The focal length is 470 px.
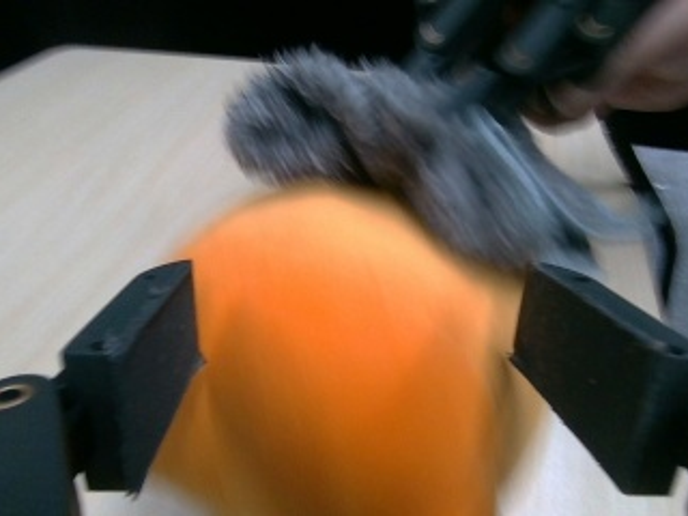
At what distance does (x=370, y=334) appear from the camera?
11.4 centimetres

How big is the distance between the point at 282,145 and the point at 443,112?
0.154 ft

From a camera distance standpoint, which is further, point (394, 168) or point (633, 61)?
point (633, 61)

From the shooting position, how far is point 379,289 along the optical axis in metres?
0.117

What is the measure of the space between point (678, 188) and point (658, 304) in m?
1.492

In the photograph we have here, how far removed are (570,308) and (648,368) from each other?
0.058 ft

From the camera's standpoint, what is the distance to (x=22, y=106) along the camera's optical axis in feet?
1.391

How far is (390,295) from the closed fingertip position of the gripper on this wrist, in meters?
0.009

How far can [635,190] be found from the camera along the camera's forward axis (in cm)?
31.1

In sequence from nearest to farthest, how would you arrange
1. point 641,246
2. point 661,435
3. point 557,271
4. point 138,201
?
1. point 661,435
2. point 557,271
3. point 641,246
4. point 138,201

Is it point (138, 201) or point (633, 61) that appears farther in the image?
point (138, 201)

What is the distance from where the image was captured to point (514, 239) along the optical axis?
0.130 metres

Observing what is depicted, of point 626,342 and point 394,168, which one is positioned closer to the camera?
point 626,342

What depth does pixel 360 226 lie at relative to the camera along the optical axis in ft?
0.413

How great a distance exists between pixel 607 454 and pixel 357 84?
104 millimetres

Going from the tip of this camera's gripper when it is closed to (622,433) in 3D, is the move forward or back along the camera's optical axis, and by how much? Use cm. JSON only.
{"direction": "back", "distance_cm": 4.0}

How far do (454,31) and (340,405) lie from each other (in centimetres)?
12.8

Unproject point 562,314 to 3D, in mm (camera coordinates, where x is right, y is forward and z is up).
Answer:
(39, 86, -10)

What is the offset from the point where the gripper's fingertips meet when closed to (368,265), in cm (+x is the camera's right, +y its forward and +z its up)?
(0.3, 0.6, 0.6)

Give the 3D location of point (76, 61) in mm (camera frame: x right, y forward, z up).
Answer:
(-302, 506, 222)

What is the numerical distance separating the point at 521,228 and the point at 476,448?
5.9 centimetres

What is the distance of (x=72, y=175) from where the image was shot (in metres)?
0.336

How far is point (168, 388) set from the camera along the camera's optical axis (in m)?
0.081

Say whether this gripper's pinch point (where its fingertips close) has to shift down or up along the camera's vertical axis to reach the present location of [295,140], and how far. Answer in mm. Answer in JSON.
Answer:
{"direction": "up", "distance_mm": 41}

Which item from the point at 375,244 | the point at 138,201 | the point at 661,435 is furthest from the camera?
the point at 138,201

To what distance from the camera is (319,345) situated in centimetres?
11.3

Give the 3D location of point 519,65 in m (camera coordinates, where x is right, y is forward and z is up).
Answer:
(0.053, 0.143, 0.058)
